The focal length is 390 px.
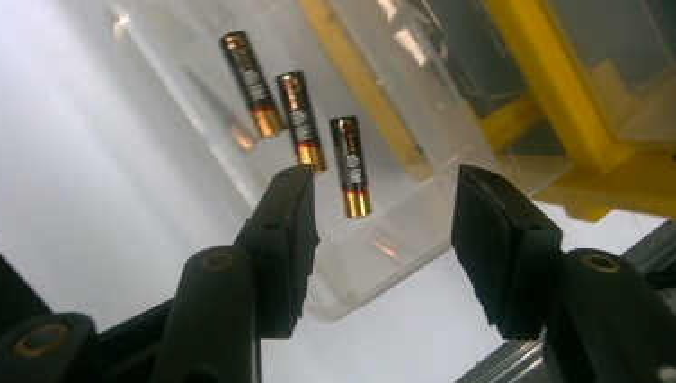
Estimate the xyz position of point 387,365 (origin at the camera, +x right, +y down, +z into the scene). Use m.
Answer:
(0.044, 0.154, 0.345)

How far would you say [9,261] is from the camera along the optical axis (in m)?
0.30

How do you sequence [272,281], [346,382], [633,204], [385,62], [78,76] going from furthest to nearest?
1. [346,382]
2. [78,76]
3. [385,62]
4. [633,204]
5. [272,281]

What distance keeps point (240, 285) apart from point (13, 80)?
0.32 metres

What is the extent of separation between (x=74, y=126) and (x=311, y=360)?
0.26 metres

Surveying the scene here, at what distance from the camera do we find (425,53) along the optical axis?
7.75 inches

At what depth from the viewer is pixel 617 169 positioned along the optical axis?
0.364 feet

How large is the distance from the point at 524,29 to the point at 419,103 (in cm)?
9.5

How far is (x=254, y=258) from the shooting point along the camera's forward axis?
76mm

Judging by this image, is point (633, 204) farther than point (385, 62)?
No

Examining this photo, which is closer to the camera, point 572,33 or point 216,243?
point 572,33

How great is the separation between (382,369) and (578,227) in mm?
220

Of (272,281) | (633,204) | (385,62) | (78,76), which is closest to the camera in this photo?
(272,281)

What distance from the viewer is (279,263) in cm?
7.6

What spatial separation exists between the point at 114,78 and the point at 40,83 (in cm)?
5.0

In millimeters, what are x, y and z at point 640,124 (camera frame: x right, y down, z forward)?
(86, -19, 106)

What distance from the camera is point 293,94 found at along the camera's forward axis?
0.585 feet

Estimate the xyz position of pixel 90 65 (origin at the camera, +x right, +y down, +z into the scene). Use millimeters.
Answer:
(-180, -92, 290)

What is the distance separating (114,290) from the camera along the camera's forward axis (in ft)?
1.01

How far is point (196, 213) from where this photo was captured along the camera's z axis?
0.31 meters

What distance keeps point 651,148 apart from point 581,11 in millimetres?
44

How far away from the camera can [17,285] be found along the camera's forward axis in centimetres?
34.2
